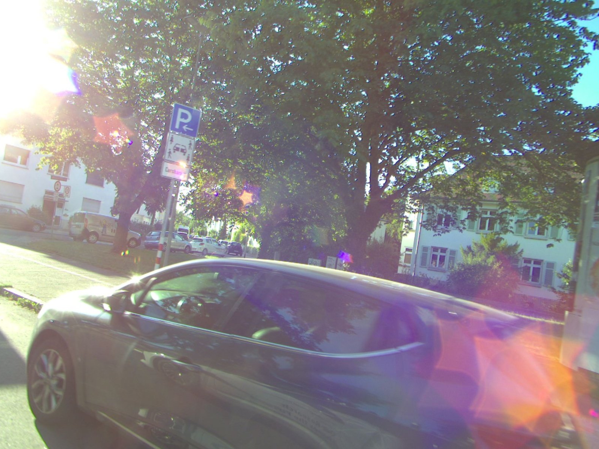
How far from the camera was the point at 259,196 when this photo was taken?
16.9 metres

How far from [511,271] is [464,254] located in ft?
10.8

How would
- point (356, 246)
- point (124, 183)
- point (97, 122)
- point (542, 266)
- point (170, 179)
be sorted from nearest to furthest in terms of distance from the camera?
point (170, 179)
point (356, 246)
point (97, 122)
point (124, 183)
point (542, 266)

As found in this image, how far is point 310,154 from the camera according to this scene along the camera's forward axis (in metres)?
10.1

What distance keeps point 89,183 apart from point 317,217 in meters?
23.5

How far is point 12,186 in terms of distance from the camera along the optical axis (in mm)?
28260

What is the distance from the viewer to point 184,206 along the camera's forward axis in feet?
84.5

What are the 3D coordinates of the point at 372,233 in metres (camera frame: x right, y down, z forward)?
(2.15, 0.27, 11.09)

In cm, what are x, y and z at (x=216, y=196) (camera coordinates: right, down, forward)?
(-482, -157, 2111)

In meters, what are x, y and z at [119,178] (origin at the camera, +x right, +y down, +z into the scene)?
(-7.77, -1.91, 15.56)

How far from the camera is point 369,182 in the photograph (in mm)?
11417

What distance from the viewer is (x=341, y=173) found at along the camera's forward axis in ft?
35.2

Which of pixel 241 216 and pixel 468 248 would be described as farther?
pixel 468 248

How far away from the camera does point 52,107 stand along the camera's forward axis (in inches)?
439

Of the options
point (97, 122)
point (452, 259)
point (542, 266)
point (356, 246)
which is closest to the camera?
point (356, 246)

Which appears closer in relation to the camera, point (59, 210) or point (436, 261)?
point (59, 210)

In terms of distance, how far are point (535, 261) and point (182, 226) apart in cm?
4453

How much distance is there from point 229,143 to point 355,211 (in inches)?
162

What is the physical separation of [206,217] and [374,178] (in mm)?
15269

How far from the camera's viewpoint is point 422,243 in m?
32.0

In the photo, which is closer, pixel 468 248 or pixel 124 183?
pixel 124 183

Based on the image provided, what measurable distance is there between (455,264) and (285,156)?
24.0 meters

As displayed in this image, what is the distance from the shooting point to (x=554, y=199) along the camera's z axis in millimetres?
11625
